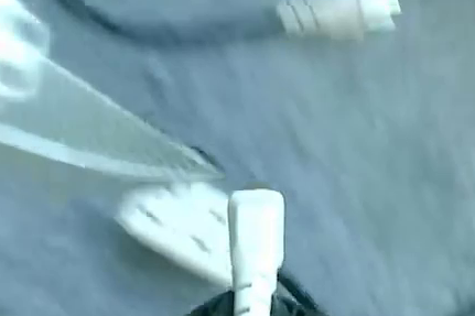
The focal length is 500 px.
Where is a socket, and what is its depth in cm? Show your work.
Location: (170, 226)
Endpoints: (167, 258), (206, 183)
Apparent size = √((206 - 167)² + (258 - 183)²) = 85 px
Physical size ≈ 3.1 cm
Distance from the camera = focal length × physical size / apparent size = 500 × 3.1 / 85 = 18.2 cm
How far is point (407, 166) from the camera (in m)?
0.213
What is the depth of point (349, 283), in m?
0.197
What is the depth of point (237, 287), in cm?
11.9
